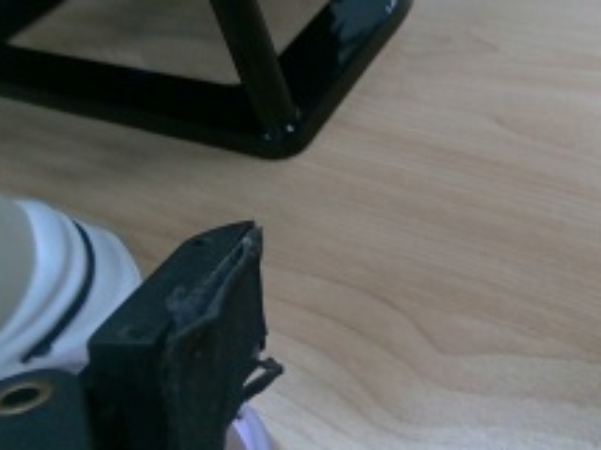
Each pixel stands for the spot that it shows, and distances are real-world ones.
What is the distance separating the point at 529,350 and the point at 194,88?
194 mm

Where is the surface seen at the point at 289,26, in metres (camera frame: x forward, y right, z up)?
(0.335, -0.005, 0.108)

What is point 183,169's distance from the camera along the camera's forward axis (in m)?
0.277

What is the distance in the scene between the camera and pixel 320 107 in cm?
26.6

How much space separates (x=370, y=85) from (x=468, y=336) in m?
0.142

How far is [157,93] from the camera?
29.8 cm

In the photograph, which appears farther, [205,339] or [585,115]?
[585,115]

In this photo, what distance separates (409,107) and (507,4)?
0.305 ft

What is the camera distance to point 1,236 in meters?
0.187

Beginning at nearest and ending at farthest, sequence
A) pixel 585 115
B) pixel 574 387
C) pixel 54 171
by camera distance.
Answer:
pixel 574 387, pixel 585 115, pixel 54 171

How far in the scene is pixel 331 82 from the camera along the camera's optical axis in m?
0.272

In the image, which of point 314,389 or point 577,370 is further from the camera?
point 314,389

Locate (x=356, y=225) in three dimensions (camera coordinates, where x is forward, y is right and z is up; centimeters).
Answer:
(22.8, 2.2, 0.0)

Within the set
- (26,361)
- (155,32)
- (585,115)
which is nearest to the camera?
(26,361)

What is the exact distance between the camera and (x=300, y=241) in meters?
0.230

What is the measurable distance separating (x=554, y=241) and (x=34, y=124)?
0.845ft

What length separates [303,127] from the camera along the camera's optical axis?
0.259 metres

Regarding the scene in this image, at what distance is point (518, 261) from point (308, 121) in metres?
0.110

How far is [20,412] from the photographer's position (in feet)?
0.228

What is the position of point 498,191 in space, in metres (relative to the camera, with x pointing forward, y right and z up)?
(0.221, 0.075, 0.013)

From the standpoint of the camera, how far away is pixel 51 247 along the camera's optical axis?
199 mm

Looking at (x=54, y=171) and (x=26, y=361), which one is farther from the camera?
(x=54, y=171)

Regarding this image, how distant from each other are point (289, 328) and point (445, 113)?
0.386 feet
